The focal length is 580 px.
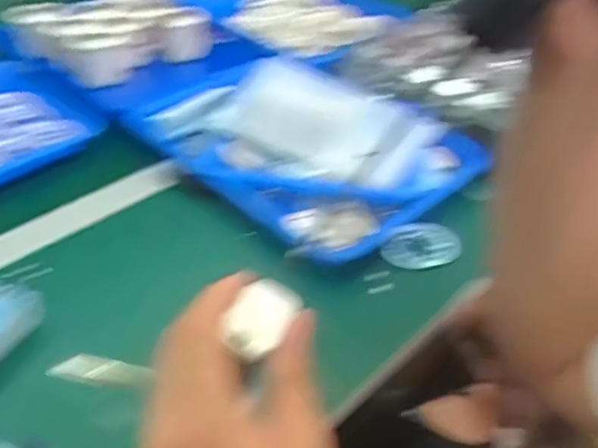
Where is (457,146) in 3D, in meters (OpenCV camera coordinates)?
(0.172, -0.084, 0.638)

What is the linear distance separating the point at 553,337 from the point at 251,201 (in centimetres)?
29.7

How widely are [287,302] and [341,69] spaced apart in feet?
1.741

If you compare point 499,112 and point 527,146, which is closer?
point 527,146

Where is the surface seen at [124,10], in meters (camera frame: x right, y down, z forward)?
(-0.258, -0.316, 0.852)

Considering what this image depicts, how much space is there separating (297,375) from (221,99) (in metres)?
0.459

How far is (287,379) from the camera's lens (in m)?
0.278

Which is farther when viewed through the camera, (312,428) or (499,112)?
(499,112)

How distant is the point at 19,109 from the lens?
0.702 m

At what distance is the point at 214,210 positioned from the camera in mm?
559

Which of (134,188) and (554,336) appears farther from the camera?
(134,188)

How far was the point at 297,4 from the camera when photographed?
1010 millimetres

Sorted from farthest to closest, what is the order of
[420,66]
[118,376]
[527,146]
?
[420,66]
[118,376]
[527,146]

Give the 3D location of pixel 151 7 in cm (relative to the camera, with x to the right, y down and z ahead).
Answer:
(-21.7, -31.8, 85.1)

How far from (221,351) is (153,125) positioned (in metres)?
0.430

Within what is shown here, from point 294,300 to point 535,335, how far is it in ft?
1.011

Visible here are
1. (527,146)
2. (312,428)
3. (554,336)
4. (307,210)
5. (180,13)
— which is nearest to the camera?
(312,428)

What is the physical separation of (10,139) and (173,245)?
269 mm

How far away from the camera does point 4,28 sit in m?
0.820

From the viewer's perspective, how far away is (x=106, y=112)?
697mm

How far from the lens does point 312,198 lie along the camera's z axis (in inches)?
22.74

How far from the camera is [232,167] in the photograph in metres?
0.599

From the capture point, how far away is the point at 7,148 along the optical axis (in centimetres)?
65.0
